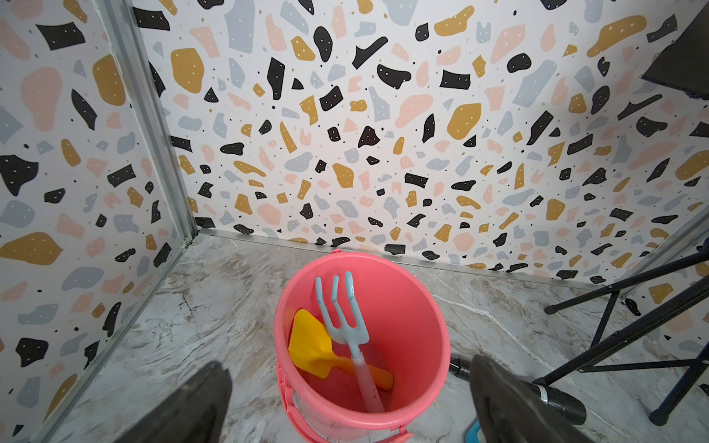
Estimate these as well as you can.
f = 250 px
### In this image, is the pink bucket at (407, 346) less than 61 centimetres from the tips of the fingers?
Yes.

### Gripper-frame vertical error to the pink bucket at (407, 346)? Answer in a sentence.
For the arm to point straight at the pink bucket at (407, 346), its up/down shift in the gripper's frame is 22.6 centimetres down.

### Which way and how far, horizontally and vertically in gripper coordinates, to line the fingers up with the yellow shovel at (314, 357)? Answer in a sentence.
The in-plane displacement from the gripper axis to the yellow shovel at (314, 357) amounts to 5.0 centimetres to the left and 21.5 centimetres down.

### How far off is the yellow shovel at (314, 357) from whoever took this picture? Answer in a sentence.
The picture puts the yellow shovel at (314, 357) at a depth of 34.5 centimetres.

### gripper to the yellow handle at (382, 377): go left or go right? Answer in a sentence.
Horizontally, the yellow handle at (382, 377) is offset from the gripper to the right.

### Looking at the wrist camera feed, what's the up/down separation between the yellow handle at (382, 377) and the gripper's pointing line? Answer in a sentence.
Measured in the wrist cam image, the yellow handle at (382, 377)'s vertical distance from the end effector's aim line is 28.0 centimetres down.

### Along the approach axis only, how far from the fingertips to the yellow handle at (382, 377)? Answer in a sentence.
The forward distance from the fingertips along the tool axis to the yellow handle at (382, 377) is 18.8 centimetres.

